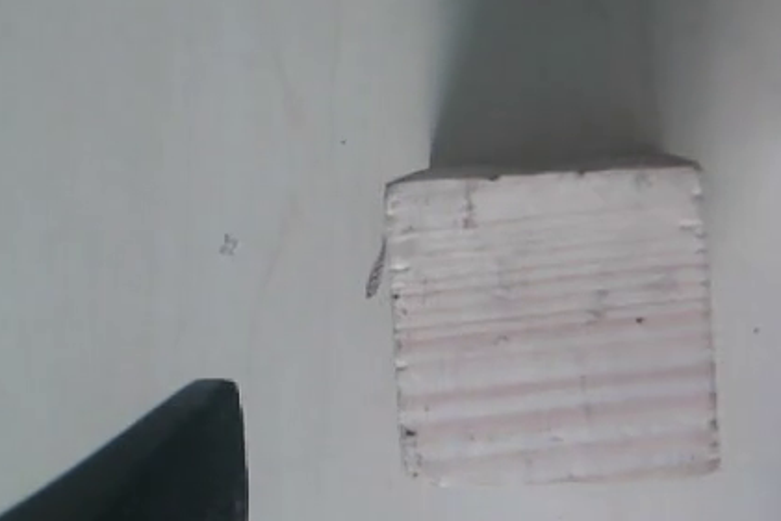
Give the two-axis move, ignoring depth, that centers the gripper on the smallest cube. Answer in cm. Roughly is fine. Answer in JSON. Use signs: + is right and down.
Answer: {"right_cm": 1, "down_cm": -1}
